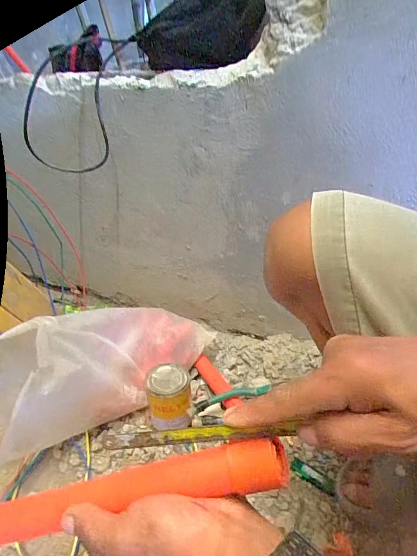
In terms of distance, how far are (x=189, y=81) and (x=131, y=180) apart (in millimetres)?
233

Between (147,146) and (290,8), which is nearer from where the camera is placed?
(290,8)

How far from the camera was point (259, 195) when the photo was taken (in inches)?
24.72

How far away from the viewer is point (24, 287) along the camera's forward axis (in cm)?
84.7

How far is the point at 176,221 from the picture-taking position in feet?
2.453

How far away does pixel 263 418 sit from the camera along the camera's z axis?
231mm

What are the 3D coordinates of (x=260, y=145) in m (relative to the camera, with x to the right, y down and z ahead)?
(0.083, -0.214, 0.587)

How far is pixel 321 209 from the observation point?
307 mm

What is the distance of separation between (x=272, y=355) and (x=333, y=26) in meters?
0.567

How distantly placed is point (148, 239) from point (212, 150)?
26.6cm

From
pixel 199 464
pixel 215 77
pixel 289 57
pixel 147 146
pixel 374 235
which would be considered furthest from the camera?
pixel 147 146

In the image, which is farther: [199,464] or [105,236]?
[105,236]

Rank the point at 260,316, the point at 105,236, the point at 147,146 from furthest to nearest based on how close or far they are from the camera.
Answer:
1. the point at 105,236
2. the point at 260,316
3. the point at 147,146

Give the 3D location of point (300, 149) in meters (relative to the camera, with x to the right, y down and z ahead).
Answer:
(0.141, -0.198, 0.557)

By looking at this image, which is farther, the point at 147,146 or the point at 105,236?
the point at 105,236

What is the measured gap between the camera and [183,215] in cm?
73.3

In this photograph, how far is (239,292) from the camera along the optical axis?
0.771 meters

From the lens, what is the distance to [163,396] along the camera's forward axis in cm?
63.9

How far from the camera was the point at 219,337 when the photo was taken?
850 mm

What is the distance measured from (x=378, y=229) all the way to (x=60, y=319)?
0.501m

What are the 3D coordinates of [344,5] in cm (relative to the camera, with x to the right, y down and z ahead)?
(16.7, -33.3, 44.4)

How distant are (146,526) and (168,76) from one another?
63.1cm

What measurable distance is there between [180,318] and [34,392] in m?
0.337
